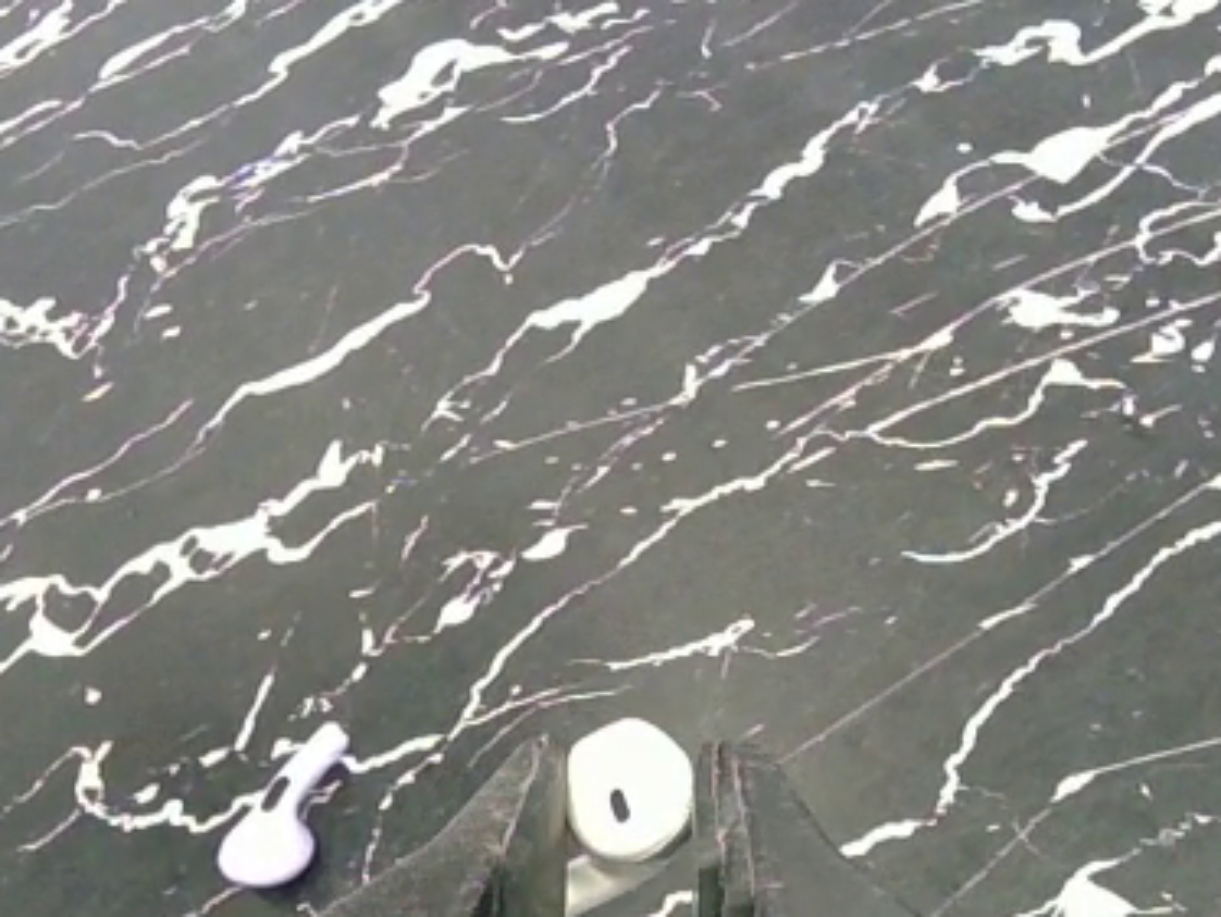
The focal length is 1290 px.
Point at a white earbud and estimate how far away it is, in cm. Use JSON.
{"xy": [625, 771], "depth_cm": 14.5}
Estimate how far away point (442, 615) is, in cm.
25.5
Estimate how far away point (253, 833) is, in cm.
22.3
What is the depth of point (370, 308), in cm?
31.6
